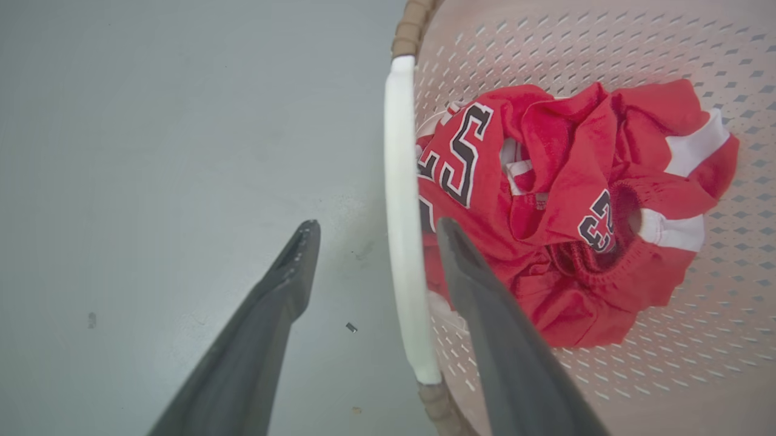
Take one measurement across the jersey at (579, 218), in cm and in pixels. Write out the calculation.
Physical size: about 17.9 cm
Endpoints: (576, 96), (583, 346)
Size in the image = sqrt((583 - 576)^2 + (346 - 96)^2) = 250 px
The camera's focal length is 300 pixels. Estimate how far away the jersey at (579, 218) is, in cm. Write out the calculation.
Depth = focal length * physical size / size in the image = 300 * 17.9 / 250 = 21.5 cm
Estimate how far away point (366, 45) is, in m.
0.298
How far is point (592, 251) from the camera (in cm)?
20.8
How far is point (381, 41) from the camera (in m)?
0.298
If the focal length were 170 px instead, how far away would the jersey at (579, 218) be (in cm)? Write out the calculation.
Depth = focal length * physical size / size in the image = 170 * 17.9 / 250 = 12.2 cm
